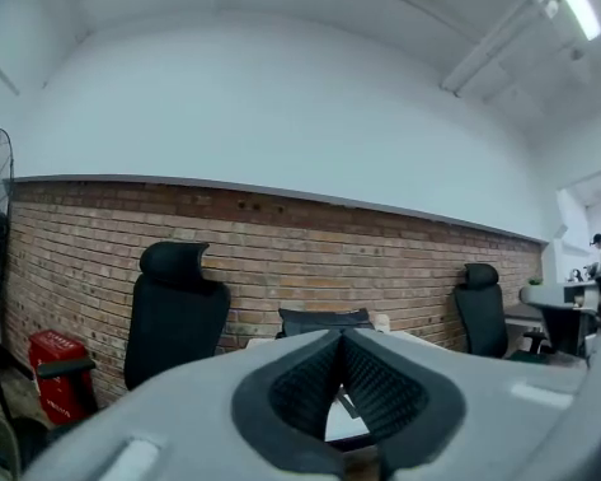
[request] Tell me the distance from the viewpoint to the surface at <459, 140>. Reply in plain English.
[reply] The depth is 1039 mm.
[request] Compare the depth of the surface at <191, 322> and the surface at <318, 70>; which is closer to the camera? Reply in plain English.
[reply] The surface at <191, 322>, it seems.
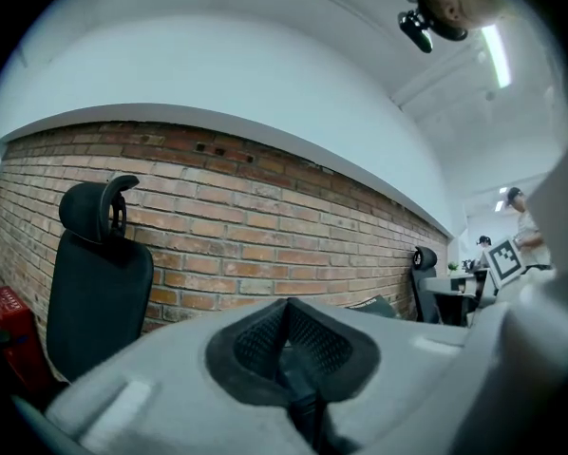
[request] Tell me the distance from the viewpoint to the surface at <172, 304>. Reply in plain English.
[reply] The depth is 350 mm.
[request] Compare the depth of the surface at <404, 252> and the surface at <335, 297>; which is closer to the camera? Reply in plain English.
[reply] The surface at <335, 297>, it seems.
